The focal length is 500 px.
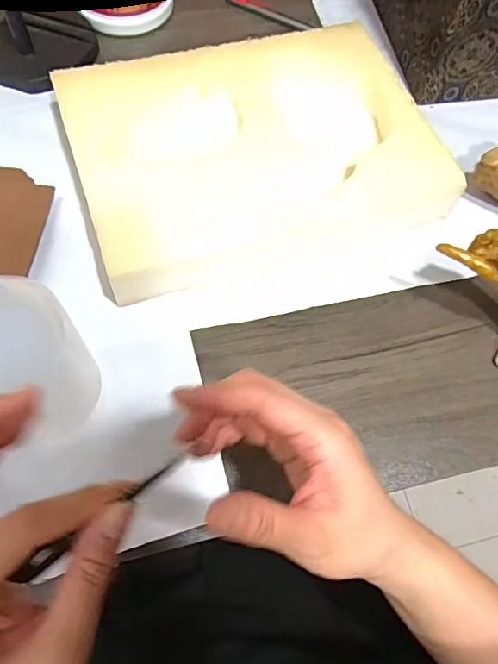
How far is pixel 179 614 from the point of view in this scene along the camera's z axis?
48.1 cm

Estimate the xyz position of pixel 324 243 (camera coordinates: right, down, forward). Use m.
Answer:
(0.076, -0.089, 0.504)

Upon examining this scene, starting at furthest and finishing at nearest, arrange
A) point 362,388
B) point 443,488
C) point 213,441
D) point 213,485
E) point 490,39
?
point 443,488 → point 490,39 → point 362,388 → point 213,485 → point 213,441

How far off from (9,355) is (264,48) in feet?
1.375

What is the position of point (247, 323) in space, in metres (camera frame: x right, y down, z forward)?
(-0.001, -0.007, 0.447)

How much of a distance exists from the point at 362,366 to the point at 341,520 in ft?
0.665

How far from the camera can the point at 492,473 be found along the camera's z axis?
109.2 cm

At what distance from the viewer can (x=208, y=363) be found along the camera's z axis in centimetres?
42.6

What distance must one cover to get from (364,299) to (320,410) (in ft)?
0.744

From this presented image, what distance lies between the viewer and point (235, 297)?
18.26 inches

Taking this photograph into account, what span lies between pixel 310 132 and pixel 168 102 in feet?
0.485

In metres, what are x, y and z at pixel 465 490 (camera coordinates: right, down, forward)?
(0.473, 0.345, 1.090)

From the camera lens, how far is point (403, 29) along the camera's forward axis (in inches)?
23.07

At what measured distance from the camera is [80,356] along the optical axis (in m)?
0.361

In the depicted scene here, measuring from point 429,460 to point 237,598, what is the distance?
220mm

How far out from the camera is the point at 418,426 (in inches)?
16.19

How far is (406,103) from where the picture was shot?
0.502 m

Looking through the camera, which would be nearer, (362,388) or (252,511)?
(252,511)

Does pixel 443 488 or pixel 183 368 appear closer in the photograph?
pixel 183 368

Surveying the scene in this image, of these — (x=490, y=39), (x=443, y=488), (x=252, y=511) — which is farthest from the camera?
(x=443, y=488)

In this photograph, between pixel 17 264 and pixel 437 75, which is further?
pixel 437 75

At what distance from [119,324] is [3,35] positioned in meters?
0.379

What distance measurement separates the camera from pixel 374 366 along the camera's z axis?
43.0cm
